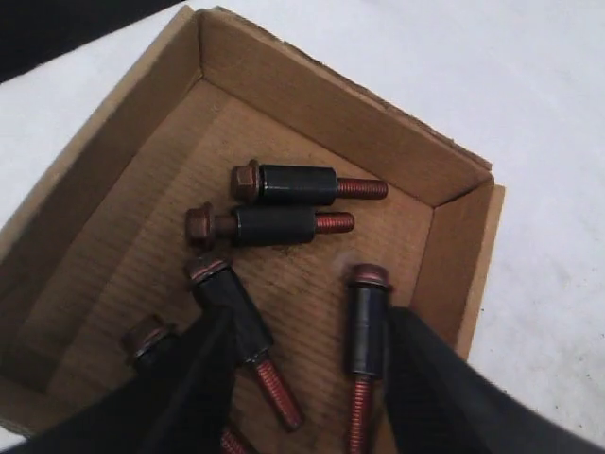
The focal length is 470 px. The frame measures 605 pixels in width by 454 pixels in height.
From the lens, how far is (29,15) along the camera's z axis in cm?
21.6

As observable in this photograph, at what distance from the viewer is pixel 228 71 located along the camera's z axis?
0.707 ft

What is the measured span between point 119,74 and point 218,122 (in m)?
0.05

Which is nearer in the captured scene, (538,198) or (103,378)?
(103,378)

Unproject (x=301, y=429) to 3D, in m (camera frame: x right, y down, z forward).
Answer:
(-0.001, 0.088, 0.185)

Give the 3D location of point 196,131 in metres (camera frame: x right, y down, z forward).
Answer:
(-0.050, -0.035, 0.216)

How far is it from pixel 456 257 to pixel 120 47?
0.18 metres

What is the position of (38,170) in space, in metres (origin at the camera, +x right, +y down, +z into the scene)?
(-0.108, -0.015, 0.192)

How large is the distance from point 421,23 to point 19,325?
0.26 metres

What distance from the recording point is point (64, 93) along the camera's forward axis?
0.21 metres

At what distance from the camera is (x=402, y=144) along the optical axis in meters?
0.22

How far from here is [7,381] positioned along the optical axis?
0.524 feet

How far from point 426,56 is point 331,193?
12.7 cm

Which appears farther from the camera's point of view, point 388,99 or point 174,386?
point 388,99

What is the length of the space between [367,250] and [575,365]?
122mm

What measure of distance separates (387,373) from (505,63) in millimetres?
252

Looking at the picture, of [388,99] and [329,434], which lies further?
[388,99]

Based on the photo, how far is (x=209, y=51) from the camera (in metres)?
0.21

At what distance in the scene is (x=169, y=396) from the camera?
0.07m

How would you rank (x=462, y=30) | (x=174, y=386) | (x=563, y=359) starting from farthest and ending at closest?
(x=462, y=30) → (x=563, y=359) → (x=174, y=386)

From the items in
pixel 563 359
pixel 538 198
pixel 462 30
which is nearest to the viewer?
pixel 563 359

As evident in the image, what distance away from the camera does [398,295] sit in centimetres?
21.9

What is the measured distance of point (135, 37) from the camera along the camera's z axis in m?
0.23
